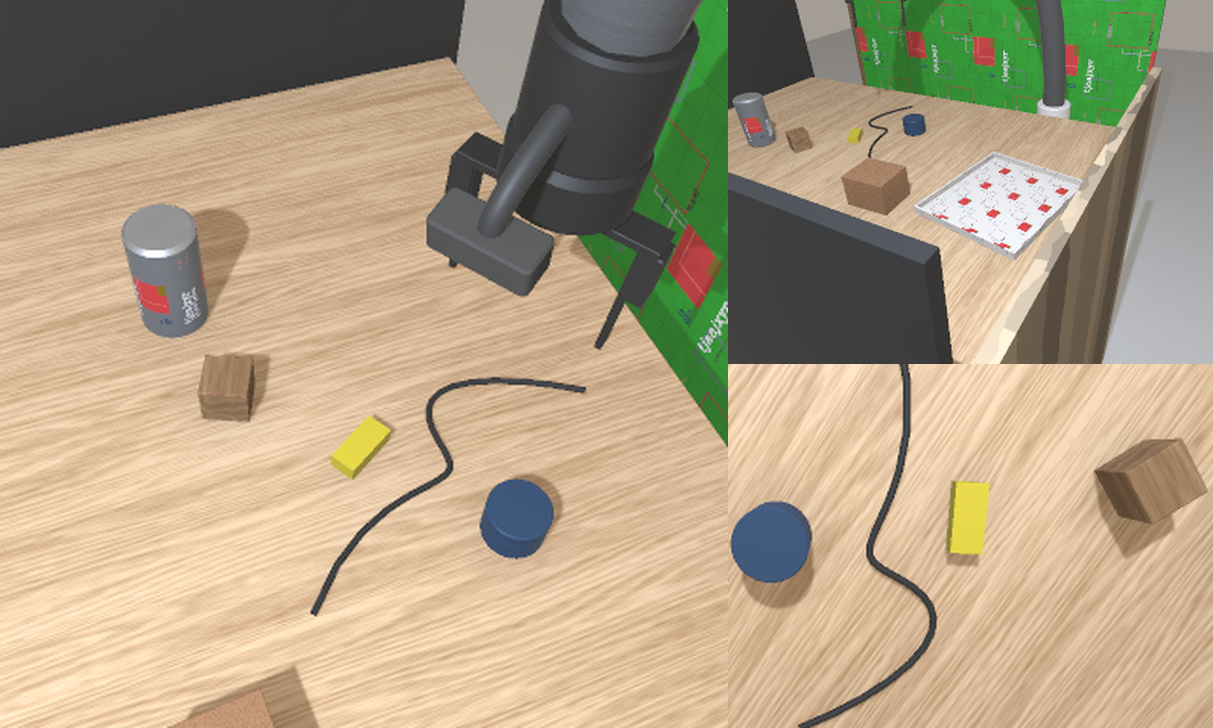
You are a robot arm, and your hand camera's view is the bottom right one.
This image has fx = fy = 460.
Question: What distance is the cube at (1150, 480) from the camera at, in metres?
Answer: 0.366 metres

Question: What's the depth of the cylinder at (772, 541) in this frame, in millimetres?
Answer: 305 millimetres

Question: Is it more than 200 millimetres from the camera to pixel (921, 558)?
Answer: yes

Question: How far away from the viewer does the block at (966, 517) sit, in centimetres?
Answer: 36.4 centimetres

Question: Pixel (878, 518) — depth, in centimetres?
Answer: 35.6 centimetres

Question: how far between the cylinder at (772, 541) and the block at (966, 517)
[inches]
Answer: 5.8 inches

